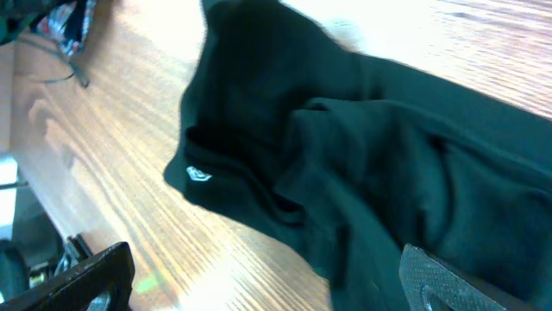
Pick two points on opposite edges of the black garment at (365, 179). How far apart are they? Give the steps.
Real size ≈ 15.4 cm
Edges: (323, 276), (414, 70)
Size in pixels = √((414 - 323)² + (276 - 70)²) = 225 px
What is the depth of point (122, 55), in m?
0.36
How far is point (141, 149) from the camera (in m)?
0.35
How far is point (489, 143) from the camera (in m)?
0.15
